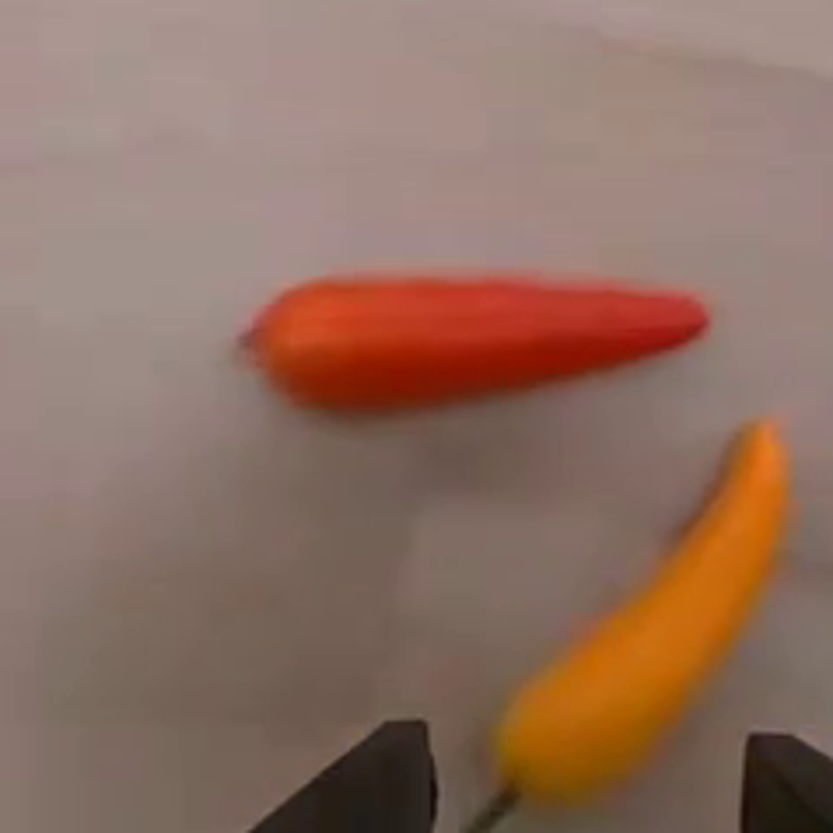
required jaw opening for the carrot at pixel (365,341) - 1.3 centimetres
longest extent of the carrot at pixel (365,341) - 5.2 centimetres
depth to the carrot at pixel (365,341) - 12.9 centimetres
